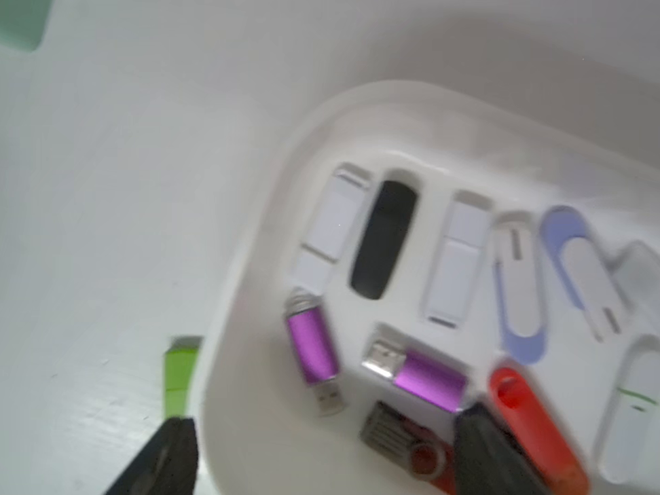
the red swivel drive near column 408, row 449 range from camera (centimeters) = 22.5
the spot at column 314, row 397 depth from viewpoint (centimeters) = 22.9
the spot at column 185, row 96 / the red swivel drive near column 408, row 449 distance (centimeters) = 18.6
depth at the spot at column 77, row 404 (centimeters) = 22.8
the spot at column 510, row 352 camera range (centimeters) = 22.6
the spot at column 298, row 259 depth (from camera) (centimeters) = 22.0
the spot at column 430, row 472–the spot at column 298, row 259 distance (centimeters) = 10.8
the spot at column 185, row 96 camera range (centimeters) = 21.1
